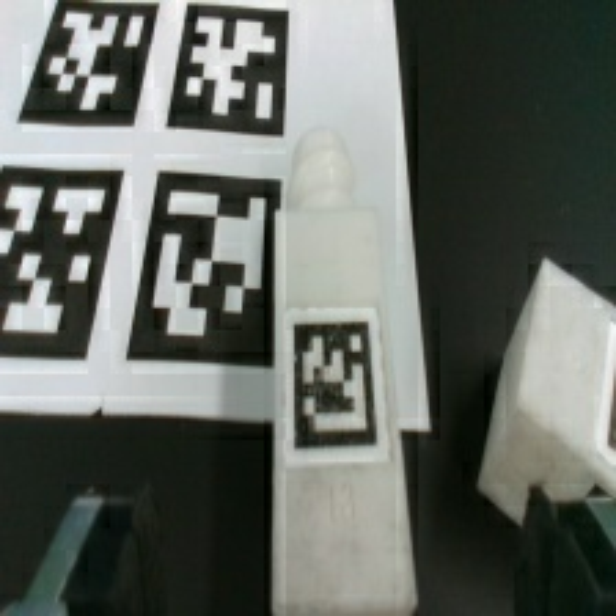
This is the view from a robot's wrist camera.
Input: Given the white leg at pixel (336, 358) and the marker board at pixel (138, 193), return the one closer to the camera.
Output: the white leg
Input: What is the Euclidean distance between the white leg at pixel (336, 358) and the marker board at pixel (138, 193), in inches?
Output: about 3.8 in
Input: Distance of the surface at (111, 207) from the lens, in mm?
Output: about 163 mm
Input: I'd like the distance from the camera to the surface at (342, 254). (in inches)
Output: about 4.7 in
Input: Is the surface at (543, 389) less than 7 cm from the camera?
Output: no
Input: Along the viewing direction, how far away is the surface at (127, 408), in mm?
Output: about 136 mm
